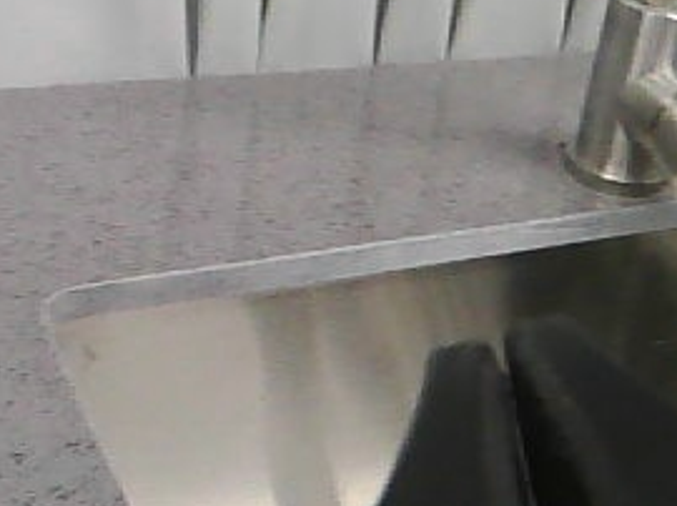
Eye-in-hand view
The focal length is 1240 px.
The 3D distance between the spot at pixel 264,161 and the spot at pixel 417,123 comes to 11 cm.
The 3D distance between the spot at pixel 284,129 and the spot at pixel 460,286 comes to 11 cm.
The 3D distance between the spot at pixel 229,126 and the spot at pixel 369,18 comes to 14 cm.
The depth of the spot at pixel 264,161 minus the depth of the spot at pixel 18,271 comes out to 11 cm.
